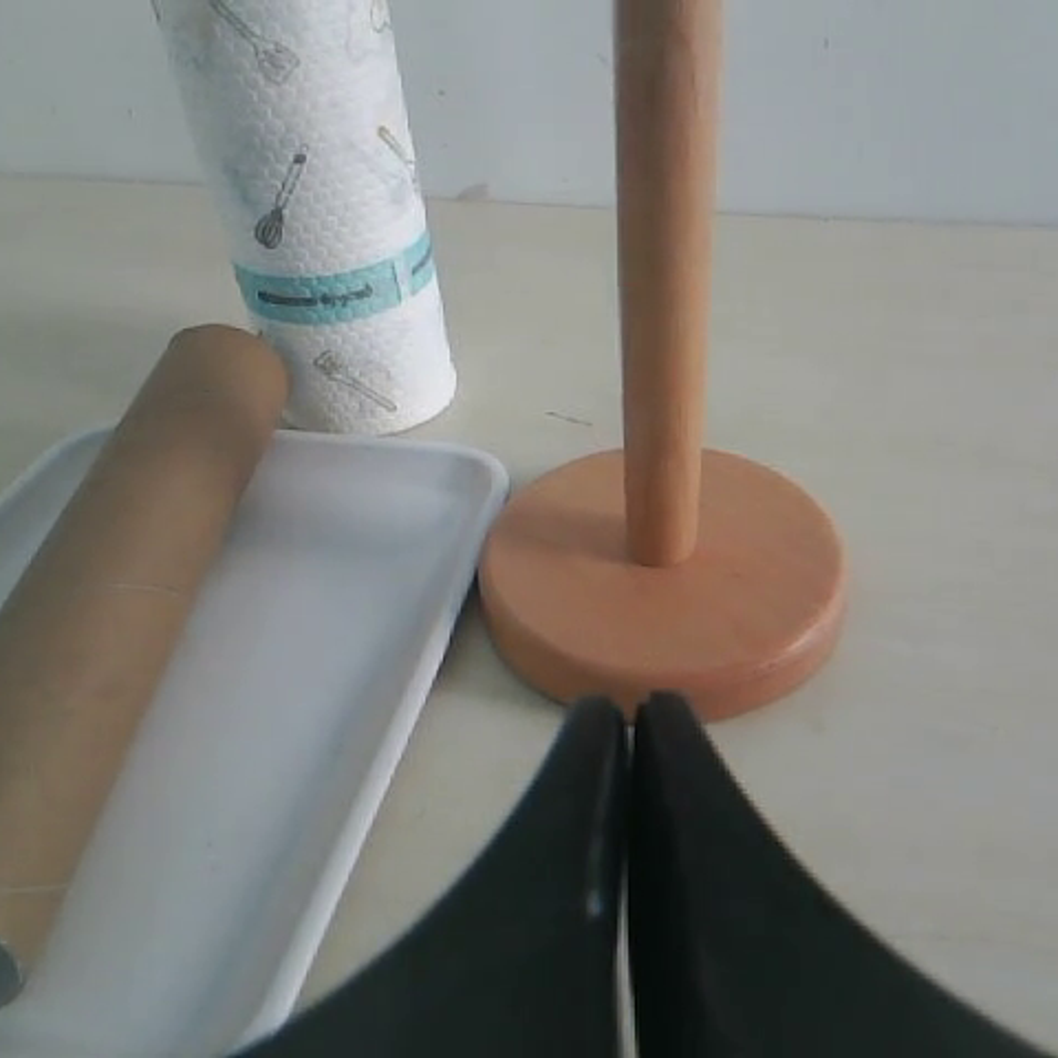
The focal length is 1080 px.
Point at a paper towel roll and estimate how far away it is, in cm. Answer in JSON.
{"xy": [325, 201], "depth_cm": 40.7}
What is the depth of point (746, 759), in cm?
32.7
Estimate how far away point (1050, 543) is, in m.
0.407
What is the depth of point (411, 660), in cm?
35.4
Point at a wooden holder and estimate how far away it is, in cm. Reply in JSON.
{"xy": [666, 552], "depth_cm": 36.3}
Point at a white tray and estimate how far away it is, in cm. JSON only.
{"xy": [311, 664], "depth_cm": 36.1}
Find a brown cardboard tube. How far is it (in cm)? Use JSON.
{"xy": [91, 605], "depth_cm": 31.8}
